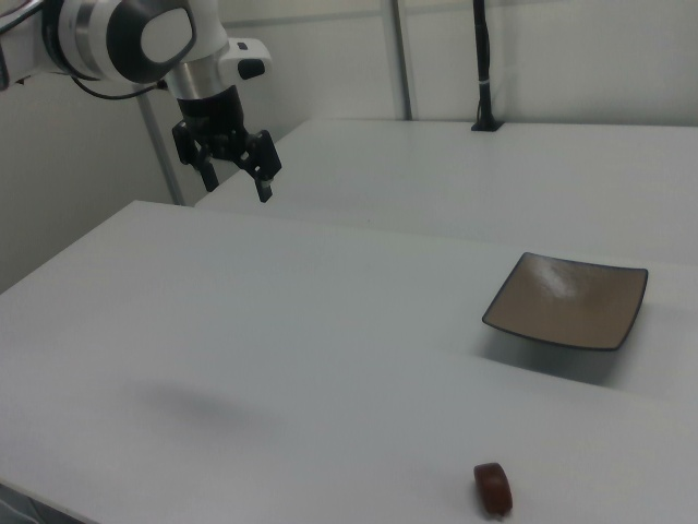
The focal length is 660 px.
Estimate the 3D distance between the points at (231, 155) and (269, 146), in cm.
5.2
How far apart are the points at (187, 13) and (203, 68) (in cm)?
7.7
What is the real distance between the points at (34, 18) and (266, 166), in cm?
30.5
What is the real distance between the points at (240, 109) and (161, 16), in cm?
18.6
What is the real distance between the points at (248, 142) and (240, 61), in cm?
10.6
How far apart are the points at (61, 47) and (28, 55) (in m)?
0.037
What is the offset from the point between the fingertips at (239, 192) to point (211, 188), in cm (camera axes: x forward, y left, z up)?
1.1, 4.2, 0.7
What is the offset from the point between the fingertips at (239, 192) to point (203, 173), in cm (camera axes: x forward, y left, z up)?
-1.1, 4.8, 2.6
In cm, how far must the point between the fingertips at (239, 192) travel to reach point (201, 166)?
6.3
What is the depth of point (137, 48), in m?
0.663
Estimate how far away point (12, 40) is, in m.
0.673
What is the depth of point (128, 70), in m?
0.675
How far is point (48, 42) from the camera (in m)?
0.696
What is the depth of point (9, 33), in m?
0.670
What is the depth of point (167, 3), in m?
0.679
